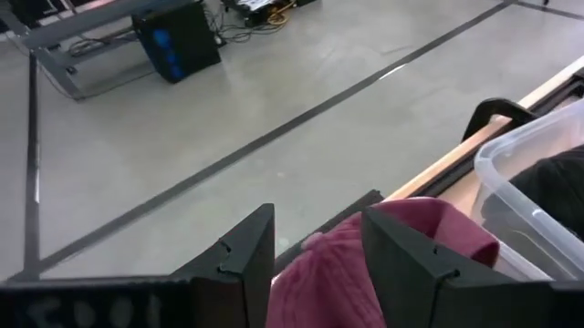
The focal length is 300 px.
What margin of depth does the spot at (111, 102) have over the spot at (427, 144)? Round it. 0.8 metres.
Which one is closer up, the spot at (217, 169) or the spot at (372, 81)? The spot at (217, 169).
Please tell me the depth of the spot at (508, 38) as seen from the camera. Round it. 2.2 metres.
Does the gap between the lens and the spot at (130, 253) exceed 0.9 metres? Yes.
